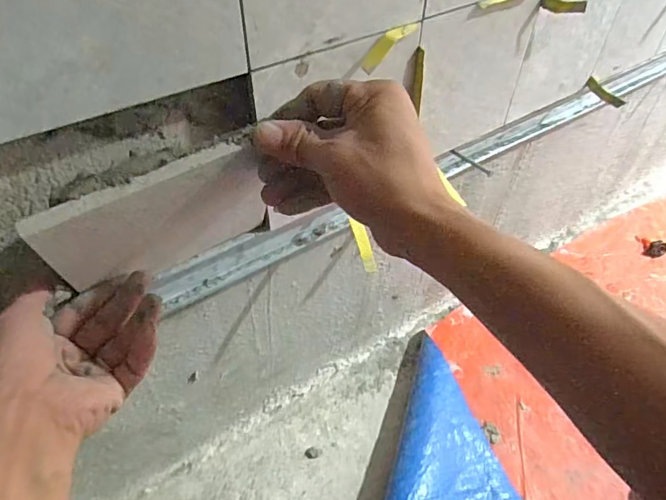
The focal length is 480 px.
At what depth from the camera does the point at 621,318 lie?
0.215 meters

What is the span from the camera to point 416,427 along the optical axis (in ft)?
2.170

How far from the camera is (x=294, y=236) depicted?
48.2 cm

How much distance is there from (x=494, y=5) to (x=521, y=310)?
29.2 centimetres

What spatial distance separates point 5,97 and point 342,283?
1.350 ft

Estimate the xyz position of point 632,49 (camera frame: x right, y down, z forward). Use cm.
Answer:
(38.3, -25.7, 61.5)

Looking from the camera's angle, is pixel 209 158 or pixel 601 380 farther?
pixel 209 158

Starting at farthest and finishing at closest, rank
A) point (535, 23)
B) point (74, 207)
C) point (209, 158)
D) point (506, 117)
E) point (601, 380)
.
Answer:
1. point (506, 117)
2. point (535, 23)
3. point (209, 158)
4. point (74, 207)
5. point (601, 380)

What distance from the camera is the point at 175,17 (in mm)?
271

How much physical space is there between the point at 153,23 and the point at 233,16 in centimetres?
4.7

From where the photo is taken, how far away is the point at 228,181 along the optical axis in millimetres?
314

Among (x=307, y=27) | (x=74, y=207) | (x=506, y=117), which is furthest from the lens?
(x=506, y=117)

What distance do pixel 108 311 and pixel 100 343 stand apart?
2.2 centimetres

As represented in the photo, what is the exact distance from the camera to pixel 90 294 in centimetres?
34.2

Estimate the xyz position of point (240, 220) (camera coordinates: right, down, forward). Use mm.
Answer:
(-76, -24, 396)

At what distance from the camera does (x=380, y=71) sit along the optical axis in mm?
392

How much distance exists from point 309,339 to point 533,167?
1.366 ft

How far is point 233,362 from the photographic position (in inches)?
22.74

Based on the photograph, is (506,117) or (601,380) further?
(506,117)

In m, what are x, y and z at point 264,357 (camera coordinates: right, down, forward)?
(-0.085, 0.133, 0.605)

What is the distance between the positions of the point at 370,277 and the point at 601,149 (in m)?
0.504

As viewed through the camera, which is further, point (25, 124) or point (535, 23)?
point (535, 23)

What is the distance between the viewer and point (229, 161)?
0.953 ft
